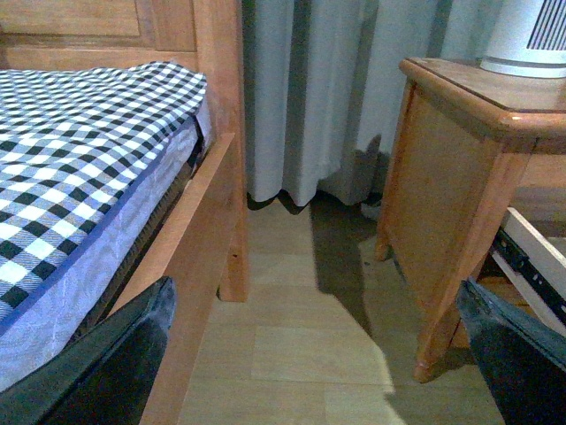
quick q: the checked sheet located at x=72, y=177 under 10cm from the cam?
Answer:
No
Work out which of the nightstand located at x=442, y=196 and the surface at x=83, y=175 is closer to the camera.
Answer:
The surface at x=83, y=175
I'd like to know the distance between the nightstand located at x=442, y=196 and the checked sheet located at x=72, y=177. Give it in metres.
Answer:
0.490m
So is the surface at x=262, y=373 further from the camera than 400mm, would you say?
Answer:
Yes
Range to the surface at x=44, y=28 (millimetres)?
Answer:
533mm
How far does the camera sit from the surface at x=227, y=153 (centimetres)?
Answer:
50.3cm
